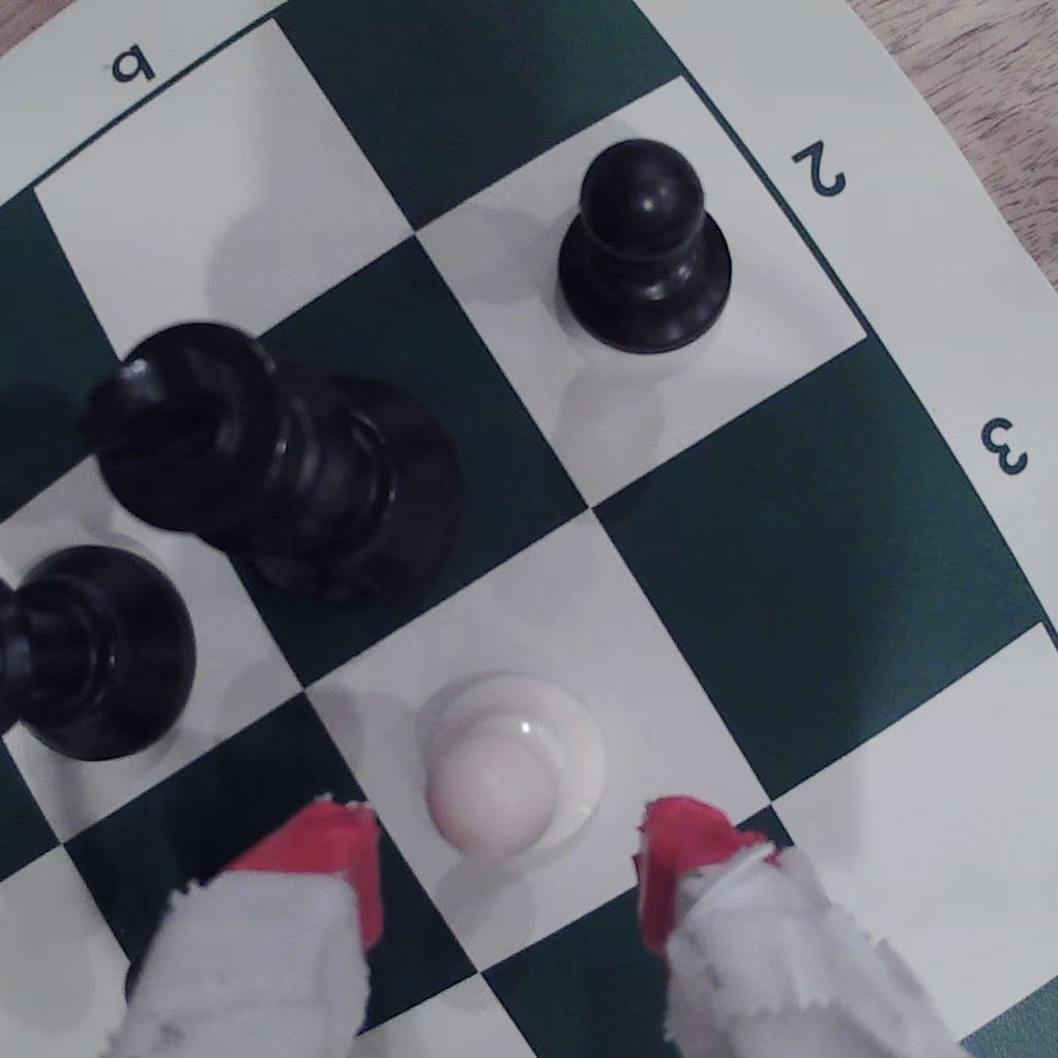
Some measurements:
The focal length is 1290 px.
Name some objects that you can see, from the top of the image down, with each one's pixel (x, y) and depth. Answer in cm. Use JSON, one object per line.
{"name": "black chess pawn", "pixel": [645, 268], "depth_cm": 12.3}
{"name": "black chess pawn", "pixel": [335, 490], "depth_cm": 10.8}
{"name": "white chess pawn", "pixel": [517, 765], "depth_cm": 12.3}

